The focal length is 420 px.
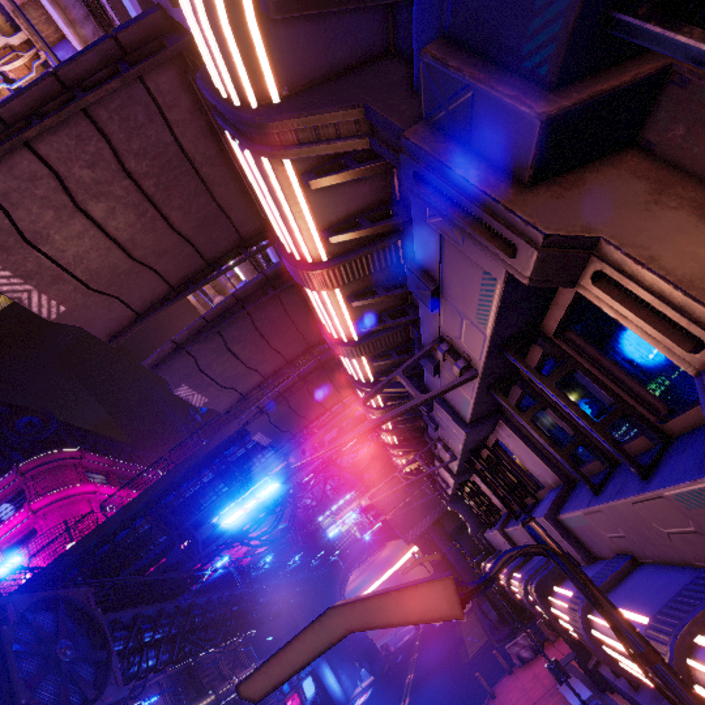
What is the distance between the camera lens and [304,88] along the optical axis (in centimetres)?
285

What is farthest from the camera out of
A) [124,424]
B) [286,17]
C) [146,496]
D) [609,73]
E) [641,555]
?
[124,424]

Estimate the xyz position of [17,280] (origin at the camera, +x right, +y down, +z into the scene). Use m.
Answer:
(-5.16, -1.11, 6.31)

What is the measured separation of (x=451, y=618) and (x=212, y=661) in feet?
176

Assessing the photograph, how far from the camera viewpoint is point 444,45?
2.04 metres

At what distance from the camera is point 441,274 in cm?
382

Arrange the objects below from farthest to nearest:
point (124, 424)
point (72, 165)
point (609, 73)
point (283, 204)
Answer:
point (124, 424)
point (72, 165)
point (283, 204)
point (609, 73)

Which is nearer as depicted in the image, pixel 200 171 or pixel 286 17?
pixel 286 17

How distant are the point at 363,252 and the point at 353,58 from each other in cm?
176

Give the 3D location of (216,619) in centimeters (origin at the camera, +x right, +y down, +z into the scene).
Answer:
(-851, 1663, 2532)

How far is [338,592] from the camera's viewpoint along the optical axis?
185 ft

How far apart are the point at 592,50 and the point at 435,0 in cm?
88

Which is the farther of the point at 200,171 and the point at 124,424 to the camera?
the point at 124,424

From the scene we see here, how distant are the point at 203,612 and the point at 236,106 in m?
30.2

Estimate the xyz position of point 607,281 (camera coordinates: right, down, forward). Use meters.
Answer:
(1.23, -0.34, 2.06)

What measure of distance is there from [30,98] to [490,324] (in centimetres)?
602

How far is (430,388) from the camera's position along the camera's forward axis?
7.00 m

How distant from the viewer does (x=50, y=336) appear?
69.7 metres

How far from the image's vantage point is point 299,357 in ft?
42.6

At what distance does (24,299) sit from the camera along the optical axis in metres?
6.56

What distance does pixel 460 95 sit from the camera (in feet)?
6.63

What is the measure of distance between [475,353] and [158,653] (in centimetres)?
2618

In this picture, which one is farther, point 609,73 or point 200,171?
point 200,171
